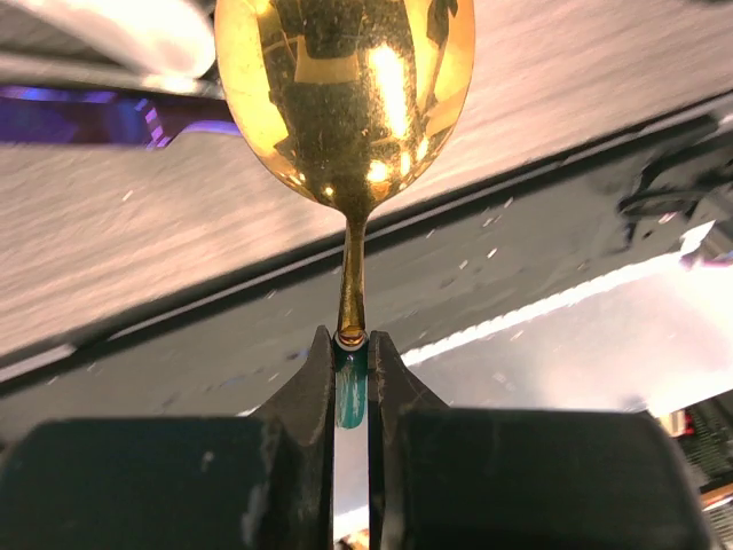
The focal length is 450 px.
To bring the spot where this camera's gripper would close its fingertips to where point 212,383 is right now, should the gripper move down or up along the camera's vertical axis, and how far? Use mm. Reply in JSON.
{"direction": "down", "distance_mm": 49}

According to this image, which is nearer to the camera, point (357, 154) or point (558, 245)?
point (357, 154)

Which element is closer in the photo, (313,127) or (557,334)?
(313,127)

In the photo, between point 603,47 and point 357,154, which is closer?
point 357,154

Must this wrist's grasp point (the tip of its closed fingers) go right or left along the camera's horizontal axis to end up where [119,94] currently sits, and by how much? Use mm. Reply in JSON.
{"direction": "left", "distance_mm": 78}

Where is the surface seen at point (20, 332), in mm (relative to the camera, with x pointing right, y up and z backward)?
(-167, -26, -213)

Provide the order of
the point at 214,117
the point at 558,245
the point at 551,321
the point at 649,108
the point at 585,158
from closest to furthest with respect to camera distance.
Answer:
the point at 214,117
the point at 649,108
the point at 585,158
the point at 558,245
the point at 551,321

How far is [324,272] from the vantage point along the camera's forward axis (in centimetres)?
24.0

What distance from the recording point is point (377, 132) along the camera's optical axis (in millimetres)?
108

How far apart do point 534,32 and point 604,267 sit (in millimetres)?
194

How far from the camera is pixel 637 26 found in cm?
18.0

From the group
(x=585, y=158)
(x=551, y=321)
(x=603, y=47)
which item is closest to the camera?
(x=603, y=47)

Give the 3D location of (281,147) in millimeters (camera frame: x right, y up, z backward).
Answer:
(-21, 32, -111)

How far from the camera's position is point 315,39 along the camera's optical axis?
97mm

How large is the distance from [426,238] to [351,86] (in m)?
0.146

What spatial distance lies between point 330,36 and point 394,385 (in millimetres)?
76

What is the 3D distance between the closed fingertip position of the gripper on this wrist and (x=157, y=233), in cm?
10.4

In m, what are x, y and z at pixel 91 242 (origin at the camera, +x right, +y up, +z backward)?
(-0.116, 0.015, -0.186)

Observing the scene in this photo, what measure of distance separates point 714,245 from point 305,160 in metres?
0.352

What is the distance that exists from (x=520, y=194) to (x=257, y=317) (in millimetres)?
158

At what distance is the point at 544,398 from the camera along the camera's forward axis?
478mm

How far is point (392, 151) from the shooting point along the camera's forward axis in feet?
0.365

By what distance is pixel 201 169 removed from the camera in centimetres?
17.5

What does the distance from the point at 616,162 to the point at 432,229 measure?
0.345ft

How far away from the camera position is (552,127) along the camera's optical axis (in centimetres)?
20.9

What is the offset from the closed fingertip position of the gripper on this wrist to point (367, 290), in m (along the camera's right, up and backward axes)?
(0.003, 0.011, -0.111)

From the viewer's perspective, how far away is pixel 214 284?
0.748 feet
